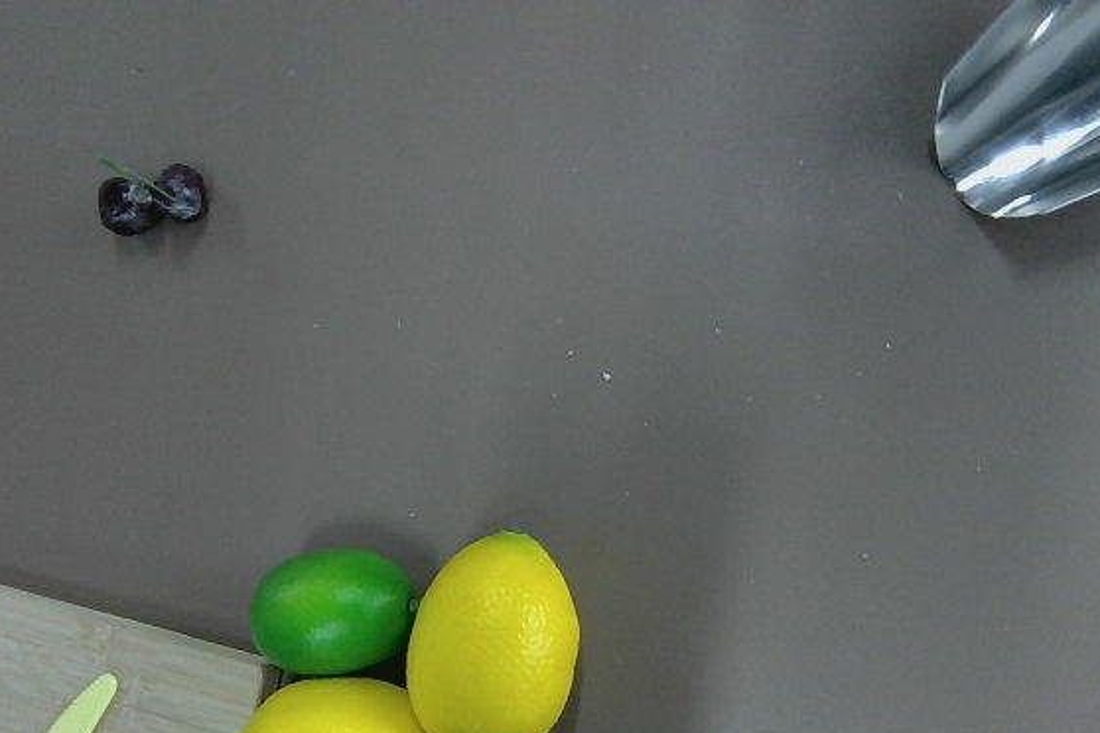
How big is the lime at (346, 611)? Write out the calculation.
Real size ≈ 6.5 cm
Endpoints: (251, 611), (411, 611)
Apparent size = 411 - 251 = 160 px
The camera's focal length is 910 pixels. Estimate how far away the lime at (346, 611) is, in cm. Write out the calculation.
Depth = focal length * real size / apparent size = 910 * 6.5 / 160 = 37.0 cm
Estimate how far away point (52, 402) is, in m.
0.453
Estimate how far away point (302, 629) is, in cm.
36.8
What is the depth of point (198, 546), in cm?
43.2
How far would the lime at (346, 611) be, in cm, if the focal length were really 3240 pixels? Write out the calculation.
Depth = focal length * real size / apparent size = 3240 * 6.5 / 160 = 131.6 cm
